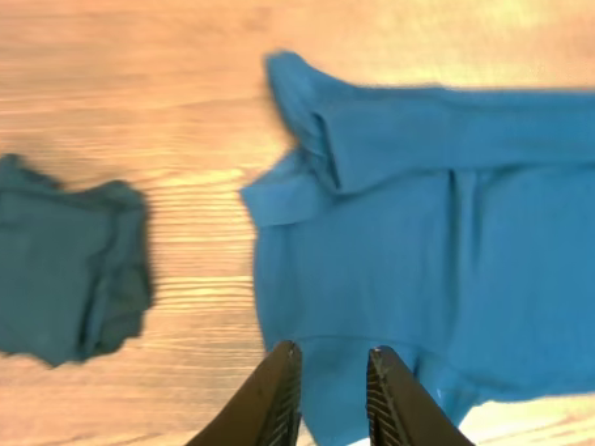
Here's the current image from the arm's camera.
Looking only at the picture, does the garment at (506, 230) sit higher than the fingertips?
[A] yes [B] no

A

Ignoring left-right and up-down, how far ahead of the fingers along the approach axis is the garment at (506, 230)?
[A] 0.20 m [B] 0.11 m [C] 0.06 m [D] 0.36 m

D

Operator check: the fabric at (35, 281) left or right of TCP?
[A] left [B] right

A

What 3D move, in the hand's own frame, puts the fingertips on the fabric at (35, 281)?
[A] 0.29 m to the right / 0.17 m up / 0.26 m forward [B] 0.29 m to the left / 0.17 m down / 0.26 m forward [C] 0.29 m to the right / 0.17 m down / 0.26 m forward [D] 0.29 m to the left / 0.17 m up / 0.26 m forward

B

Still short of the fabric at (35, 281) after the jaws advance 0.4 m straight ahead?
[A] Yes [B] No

B

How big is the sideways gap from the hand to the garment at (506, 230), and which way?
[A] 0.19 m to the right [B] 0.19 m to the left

A

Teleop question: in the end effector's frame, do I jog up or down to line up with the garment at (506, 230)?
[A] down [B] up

A

